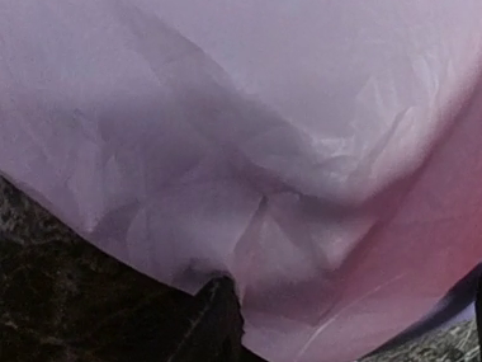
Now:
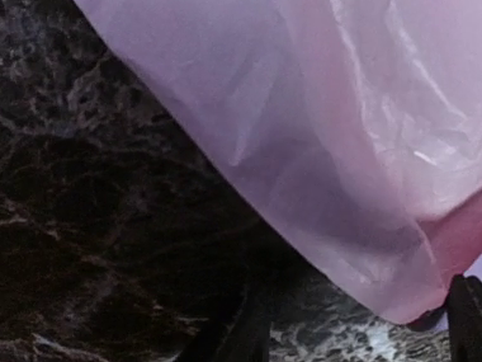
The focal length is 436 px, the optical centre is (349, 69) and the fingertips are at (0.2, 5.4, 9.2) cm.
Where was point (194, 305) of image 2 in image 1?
out of view
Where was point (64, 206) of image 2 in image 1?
[11, 298]
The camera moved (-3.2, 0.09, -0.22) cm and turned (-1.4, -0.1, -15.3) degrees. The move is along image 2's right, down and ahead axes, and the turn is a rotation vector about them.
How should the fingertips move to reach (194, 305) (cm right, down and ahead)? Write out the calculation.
In image 1: out of view, so can't triangulate
Depth: about 9.0 cm
Right of the camera: about -3.7 cm
Down from the camera: about 5.7 cm
From the fingertips = (right, down, depth) - fingertips = (-3.7, 5.7, 9.0) - (0.2, 5.4, 9.2) = (-3.9, 0.3, -0.2) cm
Between the fingers? maybe
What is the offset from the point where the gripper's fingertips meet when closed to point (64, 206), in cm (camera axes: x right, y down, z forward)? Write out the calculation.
In image 1: (11, 298)
Lens distortion: too large to triangulate
Depth: about 7.6 cm
Right of the camera: about -6.1 cm
Down from the camera: about 2.9 cm
From the fingertips = (right, down, depth) - fingertips = (-6.1, 2.9, 7.6) - (0.2, 5.4, 9.2) = (-6.3, -2.5, -1.6) cm
Between the fingers? no
